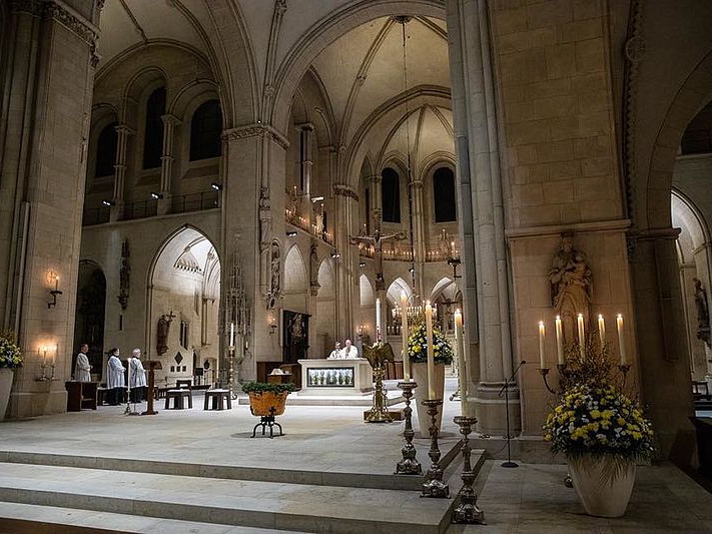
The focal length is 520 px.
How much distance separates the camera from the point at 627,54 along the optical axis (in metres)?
7.25

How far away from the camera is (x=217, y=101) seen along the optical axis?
20291 mm

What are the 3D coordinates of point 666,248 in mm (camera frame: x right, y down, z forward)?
(4470, -260, 7518)

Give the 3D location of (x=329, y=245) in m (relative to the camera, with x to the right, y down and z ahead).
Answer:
(-1.14, -0.93, 23.02)

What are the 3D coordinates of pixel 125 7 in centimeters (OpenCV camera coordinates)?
(-795, -896, 1812)

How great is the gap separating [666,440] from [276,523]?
17.4 ft

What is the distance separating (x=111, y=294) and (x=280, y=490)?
673 inches

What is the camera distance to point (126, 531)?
3797 mm

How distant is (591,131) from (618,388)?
338cm

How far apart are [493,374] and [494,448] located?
90cm

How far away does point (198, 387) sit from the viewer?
676 inches

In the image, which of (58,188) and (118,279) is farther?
(118,279)

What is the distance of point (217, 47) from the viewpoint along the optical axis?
17397mm

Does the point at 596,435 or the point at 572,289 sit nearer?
the point at 596,435

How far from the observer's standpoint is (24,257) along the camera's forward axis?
33.7ft

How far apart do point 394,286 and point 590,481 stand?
25574 mm

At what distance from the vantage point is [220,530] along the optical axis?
3.85 m

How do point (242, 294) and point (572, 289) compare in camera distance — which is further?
point (242, 294)

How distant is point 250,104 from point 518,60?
40.2ft

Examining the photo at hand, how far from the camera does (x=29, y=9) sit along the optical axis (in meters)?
10.8

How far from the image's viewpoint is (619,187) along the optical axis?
20.8 feet

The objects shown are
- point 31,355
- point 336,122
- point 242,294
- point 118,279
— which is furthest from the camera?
point 336,122

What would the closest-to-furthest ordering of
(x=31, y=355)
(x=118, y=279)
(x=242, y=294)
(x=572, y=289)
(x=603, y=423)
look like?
1. (x=603, y=423)
2. (x=572, y=289)
3. (x=31, y=355)
4. (x=242, y=294)
5. (x=118, y=279)
